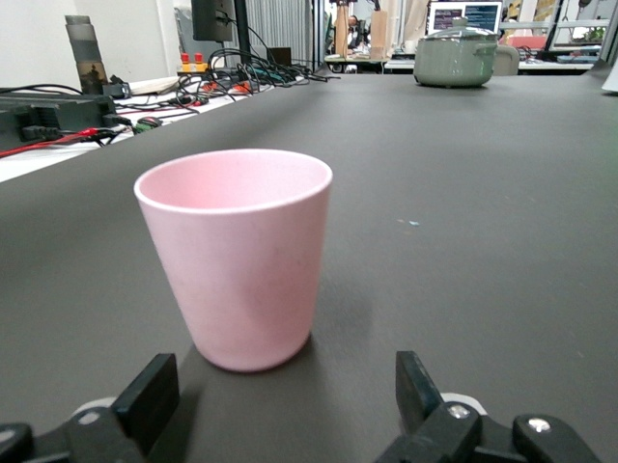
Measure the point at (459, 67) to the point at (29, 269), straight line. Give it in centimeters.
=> 119.0 centimeters
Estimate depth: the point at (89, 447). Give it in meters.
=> 0.090 meters
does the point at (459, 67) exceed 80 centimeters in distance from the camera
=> Yes
